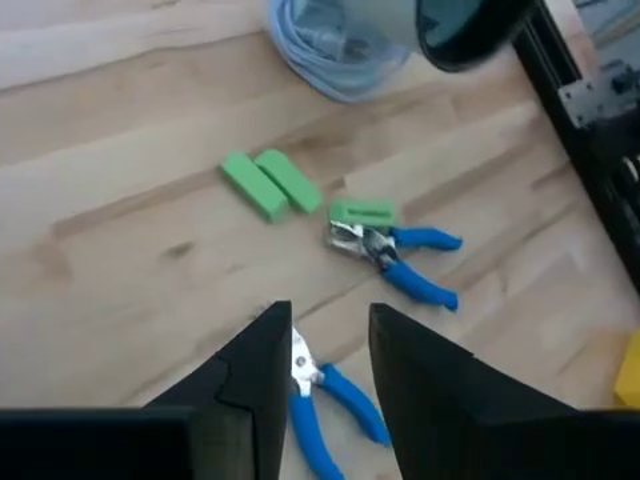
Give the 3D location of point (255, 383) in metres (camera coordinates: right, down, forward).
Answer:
(-0.010, 0.022, 0.065)

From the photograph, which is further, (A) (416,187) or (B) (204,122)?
(A) (416,187)

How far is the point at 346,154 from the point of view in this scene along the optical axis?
383mm

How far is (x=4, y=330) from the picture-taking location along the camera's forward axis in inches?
9.21

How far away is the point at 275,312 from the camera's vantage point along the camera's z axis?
0.096 metres

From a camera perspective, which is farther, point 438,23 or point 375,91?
point 375,91

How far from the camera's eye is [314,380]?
30.6 cm

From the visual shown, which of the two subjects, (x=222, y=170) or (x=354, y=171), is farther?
(x=354, y=171)

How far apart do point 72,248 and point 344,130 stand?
24.2cm

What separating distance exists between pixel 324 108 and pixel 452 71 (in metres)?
0.121

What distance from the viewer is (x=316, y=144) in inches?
14.58

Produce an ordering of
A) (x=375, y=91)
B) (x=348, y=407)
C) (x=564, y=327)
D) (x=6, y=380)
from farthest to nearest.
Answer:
(x=564, y=327)
(x=375, y=91)
(x=348, y=407)
(x=6, y=380)

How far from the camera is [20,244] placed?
0.247 meters

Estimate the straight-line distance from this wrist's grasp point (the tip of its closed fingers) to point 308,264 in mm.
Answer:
230

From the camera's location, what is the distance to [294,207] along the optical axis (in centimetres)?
34.5

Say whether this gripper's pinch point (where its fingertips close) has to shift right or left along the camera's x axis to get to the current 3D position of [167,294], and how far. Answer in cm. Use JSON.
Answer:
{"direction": "left", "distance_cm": 10.5}

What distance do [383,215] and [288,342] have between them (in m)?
0.291

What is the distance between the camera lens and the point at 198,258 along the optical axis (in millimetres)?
299

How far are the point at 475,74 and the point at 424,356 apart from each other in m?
0.494

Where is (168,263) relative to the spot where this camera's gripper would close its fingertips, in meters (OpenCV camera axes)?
(-0.106, -0.004, 0.178)

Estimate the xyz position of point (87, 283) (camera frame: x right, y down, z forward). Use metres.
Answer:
(-0.146, 0.027, 0.261)

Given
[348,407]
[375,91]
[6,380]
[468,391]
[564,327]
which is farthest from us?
[564,327]

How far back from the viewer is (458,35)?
32.7cm

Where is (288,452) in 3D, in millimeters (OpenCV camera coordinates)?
(-22, 148, 297)

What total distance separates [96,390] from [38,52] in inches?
8.88

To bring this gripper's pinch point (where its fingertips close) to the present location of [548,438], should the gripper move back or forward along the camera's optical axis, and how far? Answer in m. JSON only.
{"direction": "back", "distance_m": 0.066}

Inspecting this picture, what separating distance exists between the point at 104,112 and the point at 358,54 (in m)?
0.209
